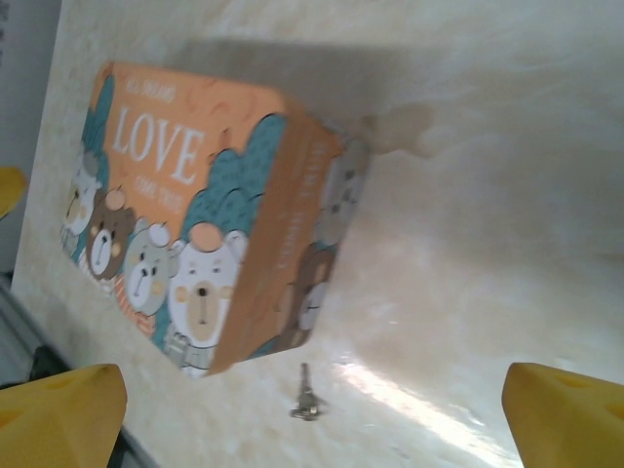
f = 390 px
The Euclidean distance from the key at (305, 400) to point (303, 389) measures 0.2 inches.
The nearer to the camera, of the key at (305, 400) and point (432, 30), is point (432, 30).
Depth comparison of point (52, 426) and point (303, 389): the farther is point (303, 389).
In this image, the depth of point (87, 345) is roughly 15.0 inches.
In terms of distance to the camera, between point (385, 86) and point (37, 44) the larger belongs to point (37, 44).
